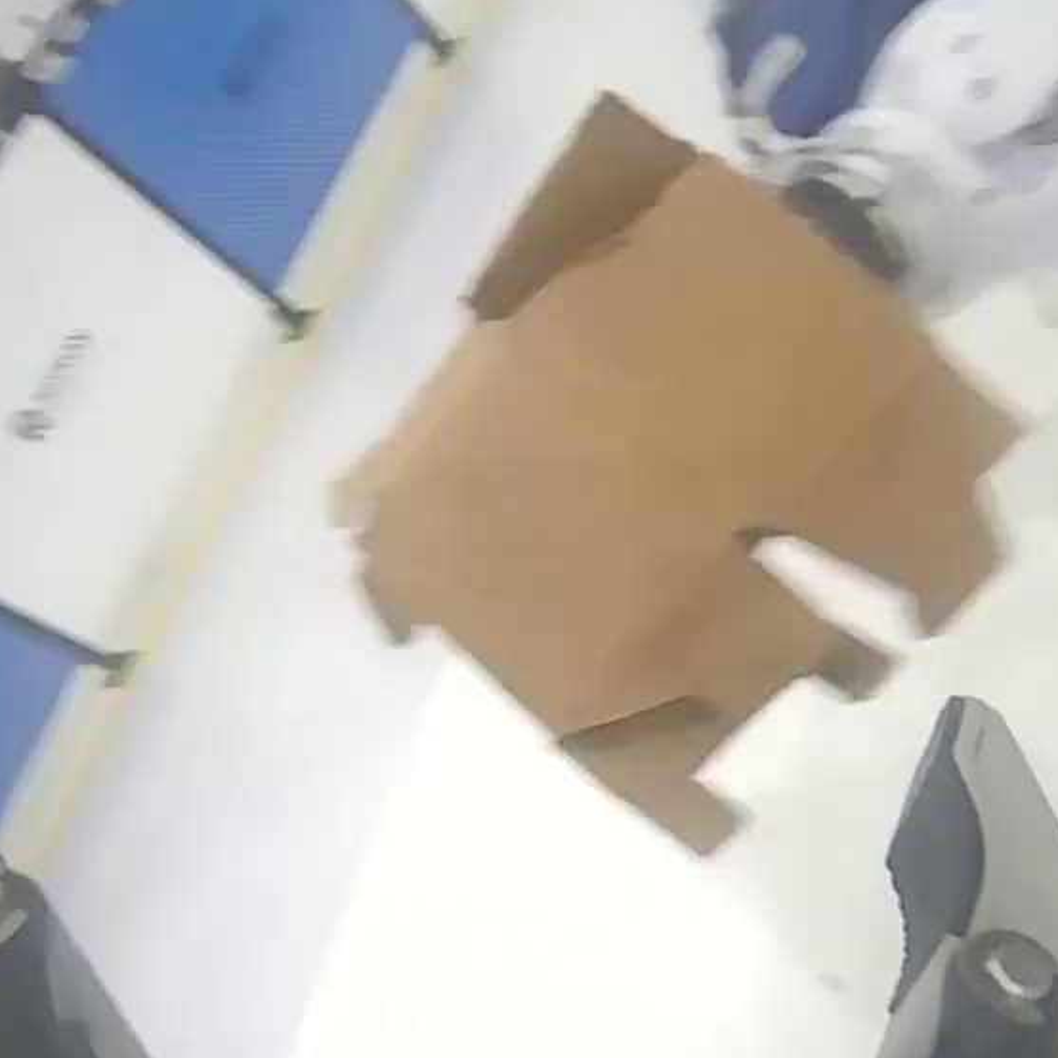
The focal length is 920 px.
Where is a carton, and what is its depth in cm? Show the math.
Location: (648, 478)
Edges: (524, 711), (851, 259)
Size in the image = √((851 - 524)² + (711 - 259)²) = 558 px
True size ≈ 13.8 cm
Depth = focal length × true size / size in the image = 920 × 13.8 / 558 = 22.8 cm
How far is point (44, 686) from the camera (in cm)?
305.6
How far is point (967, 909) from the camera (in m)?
0.09
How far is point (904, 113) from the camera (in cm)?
30.2
